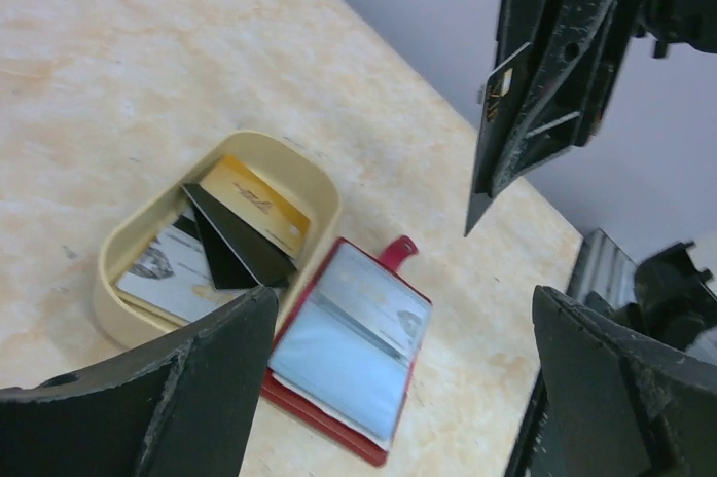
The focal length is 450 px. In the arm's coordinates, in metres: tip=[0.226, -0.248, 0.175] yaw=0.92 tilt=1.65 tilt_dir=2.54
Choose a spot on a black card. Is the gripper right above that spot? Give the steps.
Black card: pixel (248, 263)
Where the gripper would land: (251, 452)
Gap right in the picture: about -0.037 m
Gap up in the picture: about 0.103 m
Picture right, in the arm's axes = (cos(yaw), sin(yaw)) = (cos(0.92), sin(0.92)) = (0.606, 0.796)
Picture up, in the arm's axes = (-sin(yaw), cos(yaw)) = (-0.796, 0.606)
Move = gap right * picture right + gap up * picture up = -0.037 * (0.606, 0.796) + 0.103 * (-0.796, 0.606) = (-0.104, 0.033) m
Goal = tip + move = (0.226, -0.248) + (-0.104, 0.033) = (0.122, -0.215) m
Length of the move = sqrt((-0.104)^2 + 0.033^2) = 0.109 m
Lined up (within 0.02 m)? 0.109 >= 0.02, so no
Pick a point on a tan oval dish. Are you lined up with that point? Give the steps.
Tan oval dish: pixel (278, 163)
Where the gripper would land: (251, 452)
Gap right in the picture: about -0.039 m (measured parallel to the ground, though from here the point appears right of the landing spot)
Gap up in the picture: about 0.212 m
Picture right, in the arm's axes = (cos(yaw), sin(yaw)) = (cos(0.92), sin(0.92)) = (0.606, 0.796)
Picture up, in the arm's axes = (-sin(yaw), cos(yaw)) = (-0.796, 0.606)
Move = gap right * picture right + gap up * picture up = -0.039 * (0.606, 0.796) + 0.212 * (-0.796, 0.606) = (-0.192, 0.097) m
Goal = tip + move = (0.226, -0.248) + (-0.192, 0.097) = (0.034, -0.151) m
Length of the move = sqrt((-0.192)^2 + 0.097^2) = 0.215 m
Lined up (within 0.02 m)? 0.215 >= 0.02, so no
